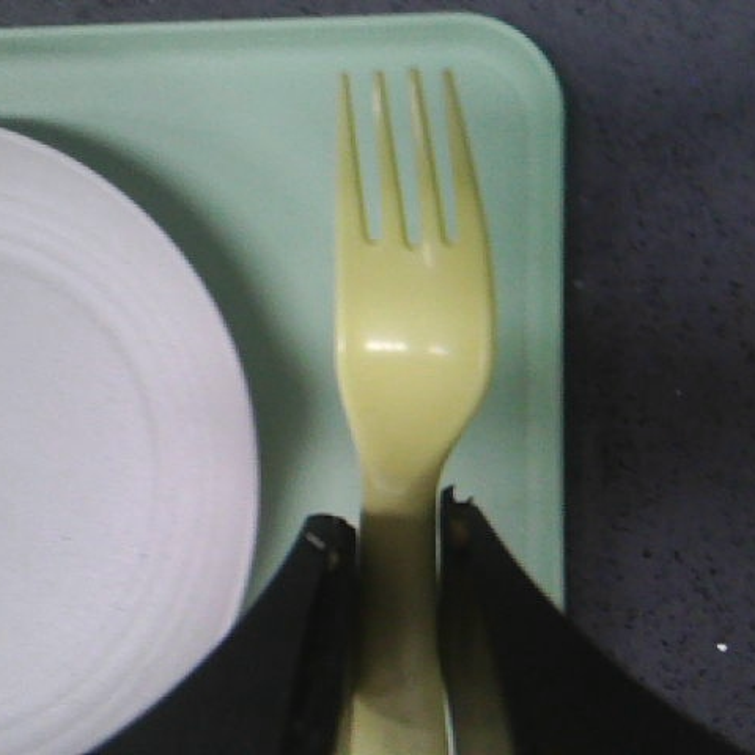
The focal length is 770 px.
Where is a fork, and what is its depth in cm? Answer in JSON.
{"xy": [414, 298], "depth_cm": 11.3}
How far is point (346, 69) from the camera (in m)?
0.248
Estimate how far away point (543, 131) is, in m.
0.241
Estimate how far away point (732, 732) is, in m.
0.238
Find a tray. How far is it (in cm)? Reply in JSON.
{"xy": [205, 117], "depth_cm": 25.0}
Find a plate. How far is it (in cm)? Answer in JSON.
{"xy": [73, 471], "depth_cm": 24.8}
